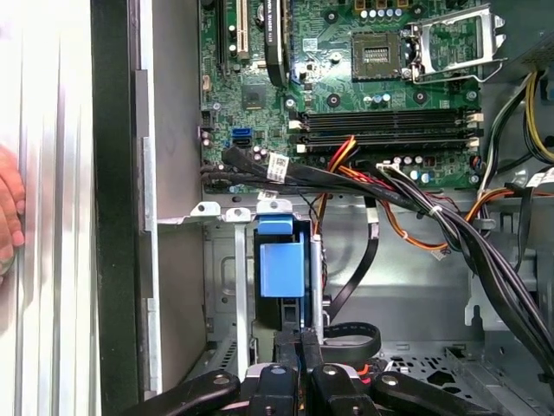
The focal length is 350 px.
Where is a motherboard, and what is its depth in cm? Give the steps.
Location: (303, 75)
Opposite edges: (201, 94), (479, 94)
Size in the image = 479 - 201 = 278 px
Physical size ≈ 24.3 cm
Depth = focal length · physical size / size in the image = 350 · 24.3 / 278 = 30.6 cm
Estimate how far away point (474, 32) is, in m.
0.287
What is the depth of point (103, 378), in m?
0.157
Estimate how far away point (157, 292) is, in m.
0.163
